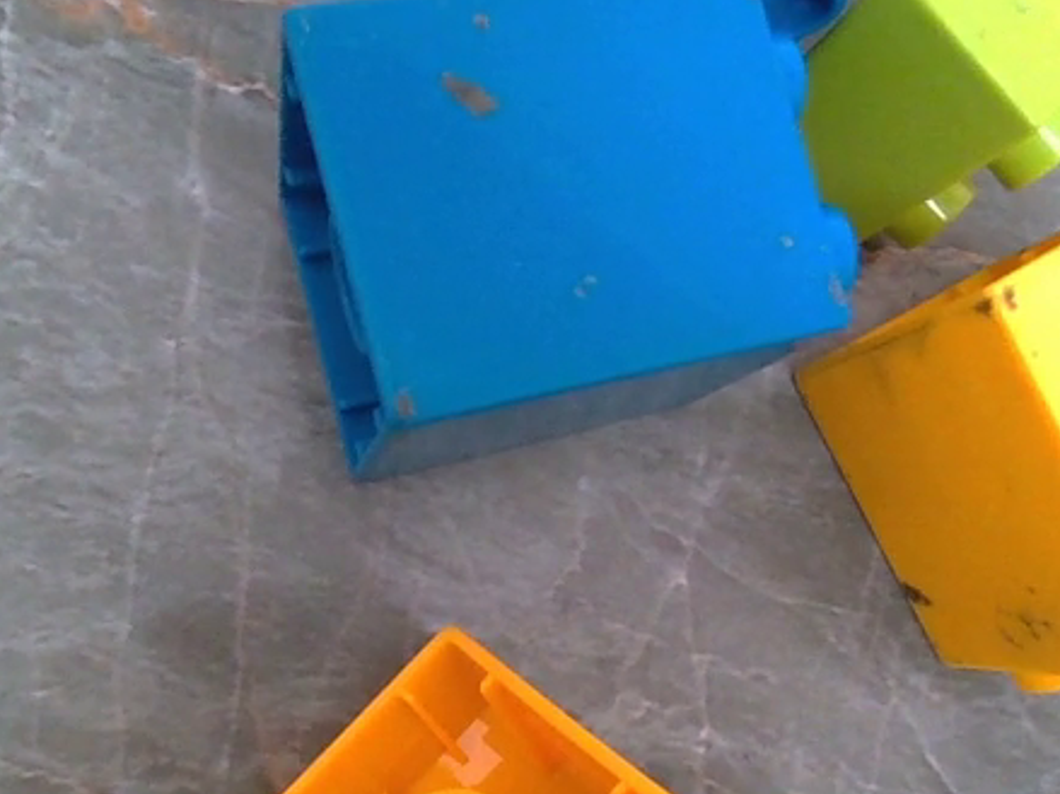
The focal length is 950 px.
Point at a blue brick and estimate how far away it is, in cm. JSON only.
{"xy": [561, 225], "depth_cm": 7.1}
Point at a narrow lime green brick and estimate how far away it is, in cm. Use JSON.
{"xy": [959, 68], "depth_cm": 8.2}
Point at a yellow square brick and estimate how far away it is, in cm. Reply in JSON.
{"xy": [1049, 433], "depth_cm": 8.0}
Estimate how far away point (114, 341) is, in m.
0.093
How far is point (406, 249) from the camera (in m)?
0.068
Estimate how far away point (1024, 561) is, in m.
0.089
